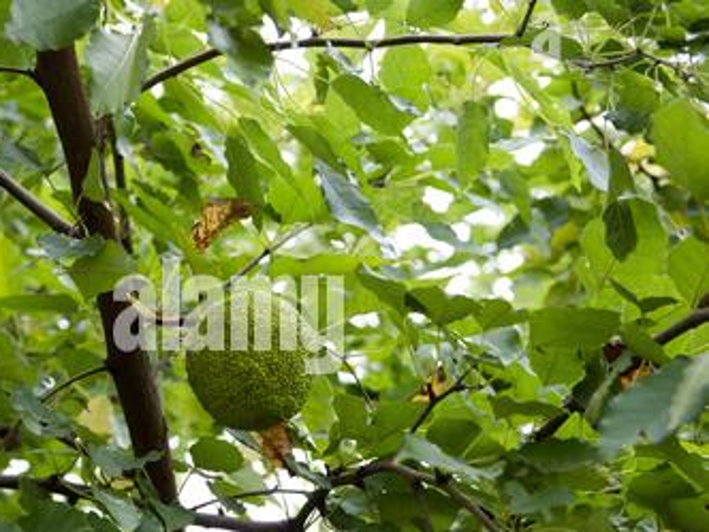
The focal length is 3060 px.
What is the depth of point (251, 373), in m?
2.36
